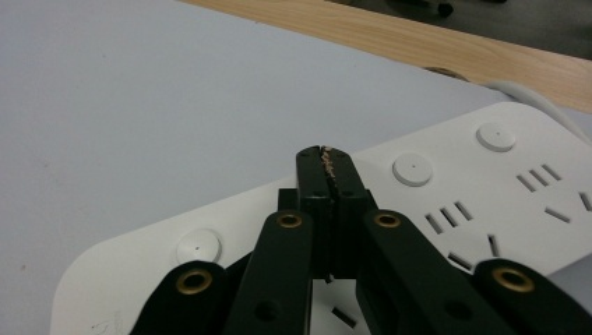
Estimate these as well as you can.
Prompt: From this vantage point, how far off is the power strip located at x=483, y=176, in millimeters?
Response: approx. 115 mm

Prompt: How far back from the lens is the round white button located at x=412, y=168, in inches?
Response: approx. 4.6 in

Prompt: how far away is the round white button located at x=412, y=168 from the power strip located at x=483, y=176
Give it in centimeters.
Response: approx. 2.7 cm

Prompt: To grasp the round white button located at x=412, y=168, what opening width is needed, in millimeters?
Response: approx. 14 mm

